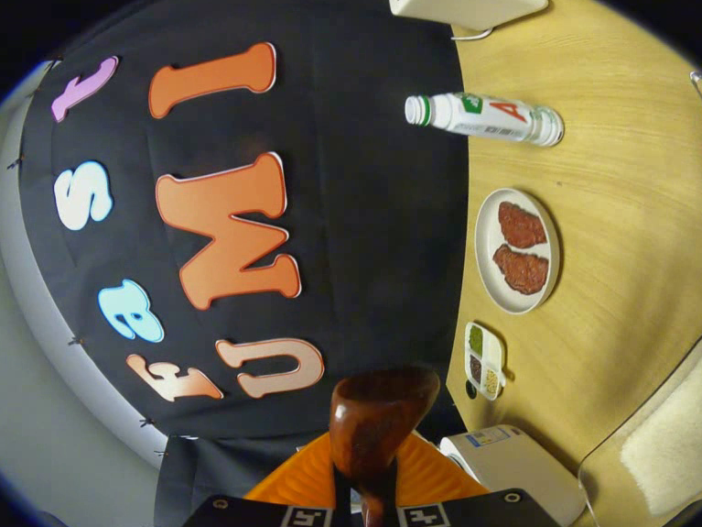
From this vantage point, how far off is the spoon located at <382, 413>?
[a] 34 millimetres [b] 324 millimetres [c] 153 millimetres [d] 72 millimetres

[d]

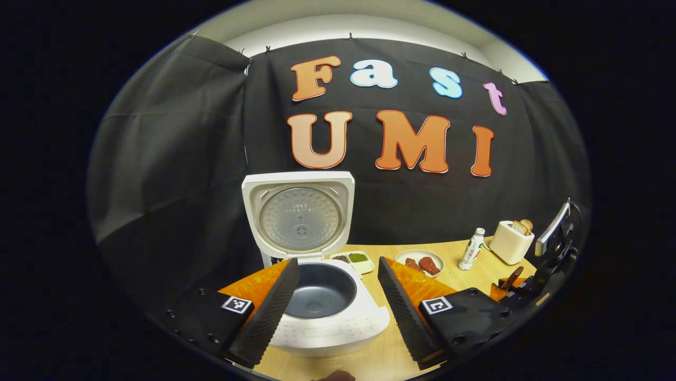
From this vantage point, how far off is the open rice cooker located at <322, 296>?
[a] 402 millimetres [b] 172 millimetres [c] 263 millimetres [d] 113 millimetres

[a]

